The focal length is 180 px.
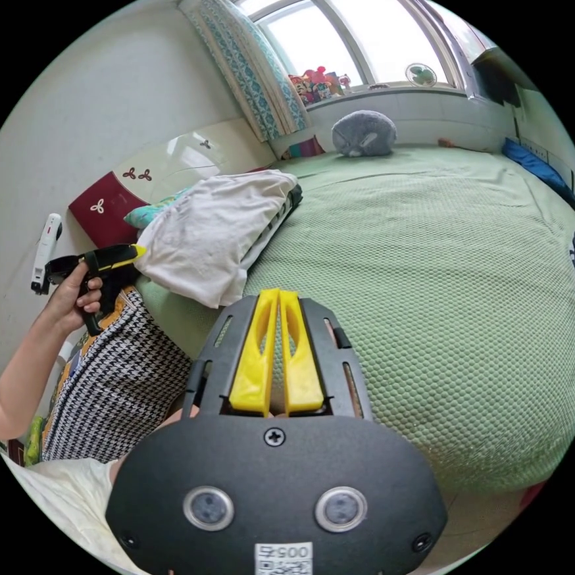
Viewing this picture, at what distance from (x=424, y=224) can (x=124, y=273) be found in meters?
1.14

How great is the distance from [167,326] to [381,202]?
732 millimetres

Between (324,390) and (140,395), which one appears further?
(140,395)

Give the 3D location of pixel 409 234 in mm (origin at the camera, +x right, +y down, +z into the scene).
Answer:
(247, -109, 318)

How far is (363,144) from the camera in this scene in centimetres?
93.8

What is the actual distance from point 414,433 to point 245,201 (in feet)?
1.74

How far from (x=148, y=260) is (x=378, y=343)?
49.5cm

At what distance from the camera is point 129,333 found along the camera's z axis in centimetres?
59.1

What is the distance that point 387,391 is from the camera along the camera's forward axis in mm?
168

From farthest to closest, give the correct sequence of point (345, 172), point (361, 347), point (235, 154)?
point (235, 154) > point (345, 172) > point (361, 347)

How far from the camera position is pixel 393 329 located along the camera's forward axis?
0.695ft

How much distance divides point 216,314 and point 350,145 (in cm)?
132.9

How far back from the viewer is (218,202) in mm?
422

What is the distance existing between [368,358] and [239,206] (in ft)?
1.36

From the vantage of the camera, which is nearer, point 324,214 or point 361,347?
point 361,347

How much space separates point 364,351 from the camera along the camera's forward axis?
209 mm

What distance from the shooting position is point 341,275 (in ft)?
1.07

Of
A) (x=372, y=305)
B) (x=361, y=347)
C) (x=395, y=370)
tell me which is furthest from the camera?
(x=372, y=305)

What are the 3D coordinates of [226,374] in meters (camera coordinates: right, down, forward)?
(-0.024, 0.034, 0.066)

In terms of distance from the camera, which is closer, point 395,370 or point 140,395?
point 395,370

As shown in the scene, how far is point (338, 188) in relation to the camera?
617 mm

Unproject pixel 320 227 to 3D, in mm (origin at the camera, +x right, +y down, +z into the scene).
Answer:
(85, -152, 453)

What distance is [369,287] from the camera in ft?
0.92
